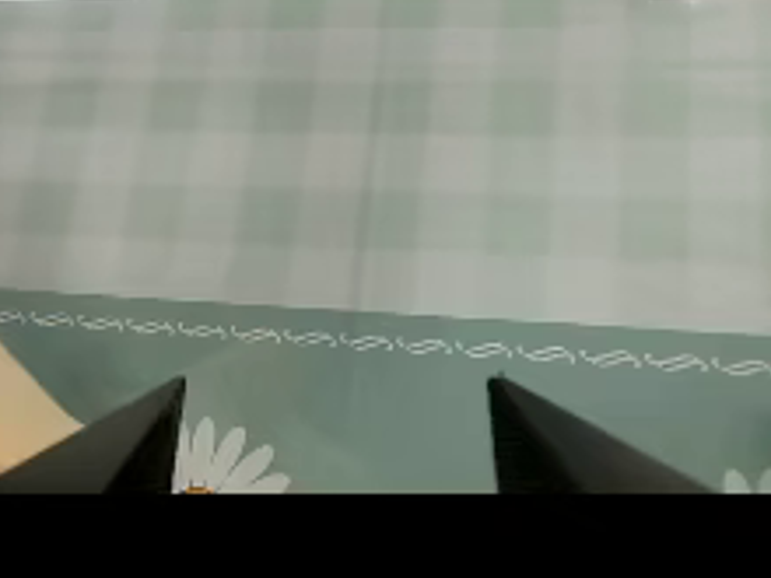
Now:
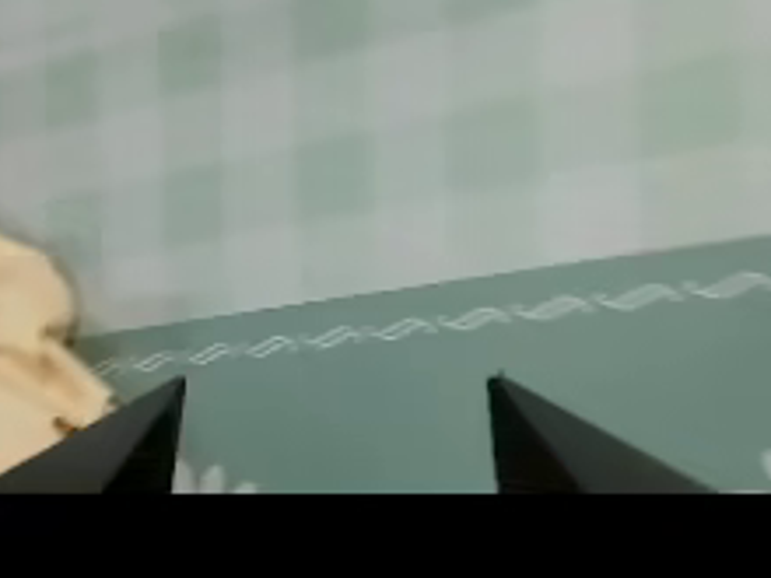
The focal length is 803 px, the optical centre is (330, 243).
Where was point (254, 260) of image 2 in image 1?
[316, 271]
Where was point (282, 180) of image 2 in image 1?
[355, 217]
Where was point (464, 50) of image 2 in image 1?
[518, 160]
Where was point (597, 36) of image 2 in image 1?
[614, 175]
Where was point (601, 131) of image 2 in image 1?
[605, 237]
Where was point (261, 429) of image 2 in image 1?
[286, 404]
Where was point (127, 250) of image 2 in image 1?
[208, 240]
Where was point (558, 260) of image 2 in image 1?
[557, 320]
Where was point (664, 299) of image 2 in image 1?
[628, 362]
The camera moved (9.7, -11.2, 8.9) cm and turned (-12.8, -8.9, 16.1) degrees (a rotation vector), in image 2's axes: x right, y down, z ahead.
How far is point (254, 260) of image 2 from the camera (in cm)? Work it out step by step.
In image 1: (316, 271)
Lens distortion: small
With the camera's turn undone = (316, 271) rotated by (12.8, 8.9, -16.1) degrees = (424, 76)
Disparity in y = 76 − 260 = -184 px
Pixels from centre = 76 − 243 = -167 px
Depth = (focal length × move down − pixels from centre × move ahead) ÷ disparity = (803 × (-11.2) − (-167) × 8.9) ÷ (-184) = (-8993.6 − (-1486.3)) ÷ (-184) = -7507.3 ÷ (-184) = 40.8 cm
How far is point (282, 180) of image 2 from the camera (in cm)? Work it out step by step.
In image 1: (355, 217)
Lens distortion: small
With the camera's turn undone = (355, 217) rotated by (12.8, 8.9, -16.1) degrees = (449, 9)
Disparity in y = 9 − 180 = -171 px
Pixels from centre = 9 − 243 = -234 px
Depth = (focal length × move down − pixels from centre × move ahead) ÷ disparity = (803 × (-11.2) − (-234) × 8.9) ÷ (-171) = (-8993.6 − (-2082.6)) ÷ (-171) = -6911 ÷ (-171) = 40.4 cm
